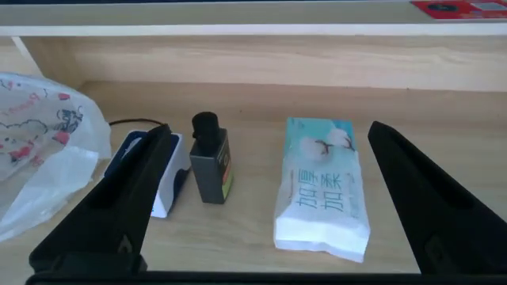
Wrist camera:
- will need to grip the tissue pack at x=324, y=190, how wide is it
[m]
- Close to 0.106 m.
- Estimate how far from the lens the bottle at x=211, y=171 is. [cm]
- Close to 33.8 cm.
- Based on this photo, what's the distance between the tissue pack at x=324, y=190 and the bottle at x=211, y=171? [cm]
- They're about 14.7 cm apart.
